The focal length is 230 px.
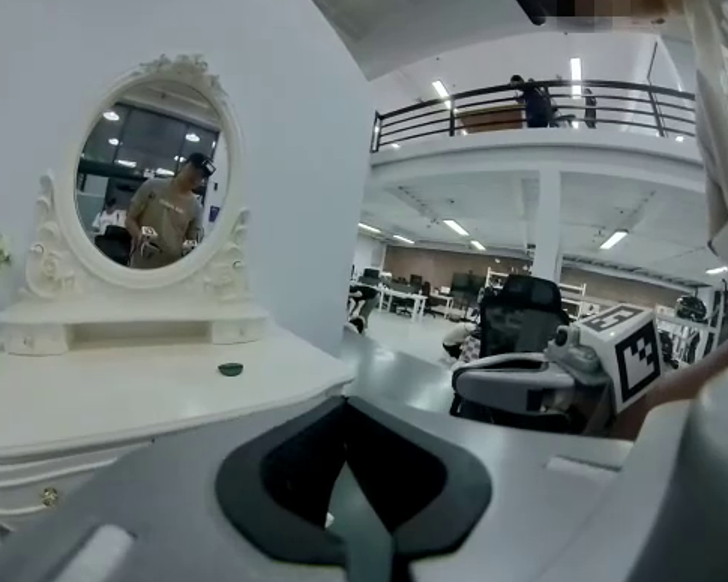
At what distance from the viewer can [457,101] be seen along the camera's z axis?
8.876ft

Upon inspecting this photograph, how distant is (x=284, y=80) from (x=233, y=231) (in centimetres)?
64.0

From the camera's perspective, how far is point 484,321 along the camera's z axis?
1.281 m

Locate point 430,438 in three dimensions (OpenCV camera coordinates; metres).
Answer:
(0.022, 0.047, 0.065)

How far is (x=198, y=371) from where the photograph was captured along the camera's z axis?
0.430 m

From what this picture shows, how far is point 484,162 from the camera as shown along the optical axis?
8.209ft

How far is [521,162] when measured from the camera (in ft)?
7.212

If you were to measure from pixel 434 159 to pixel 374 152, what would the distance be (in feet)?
3.457

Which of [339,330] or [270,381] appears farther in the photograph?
[339,330]

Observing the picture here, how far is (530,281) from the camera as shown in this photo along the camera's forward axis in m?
1.204

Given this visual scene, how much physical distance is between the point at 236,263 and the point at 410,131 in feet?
12.050

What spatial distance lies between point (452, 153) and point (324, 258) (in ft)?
9.255

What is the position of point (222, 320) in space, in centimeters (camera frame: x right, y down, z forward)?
(-39.0, 8.3, 55.8)

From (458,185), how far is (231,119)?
3465 millimetres

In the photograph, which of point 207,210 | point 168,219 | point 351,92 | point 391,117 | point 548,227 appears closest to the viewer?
point 168,219

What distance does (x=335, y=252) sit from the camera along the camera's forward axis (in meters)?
1.073

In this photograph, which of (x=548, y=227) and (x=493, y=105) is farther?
(x=493, y=105)

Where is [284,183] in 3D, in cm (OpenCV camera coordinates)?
(-29.6, -40.9, 77.4)

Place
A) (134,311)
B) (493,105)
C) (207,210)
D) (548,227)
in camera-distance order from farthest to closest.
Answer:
(493,105), (548,227), (207,210), (134,311)

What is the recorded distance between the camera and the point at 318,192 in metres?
0.919

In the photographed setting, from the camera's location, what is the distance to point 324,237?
1.000 meters

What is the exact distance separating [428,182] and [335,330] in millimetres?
3130

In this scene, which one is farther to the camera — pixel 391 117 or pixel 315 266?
pixel 391 117
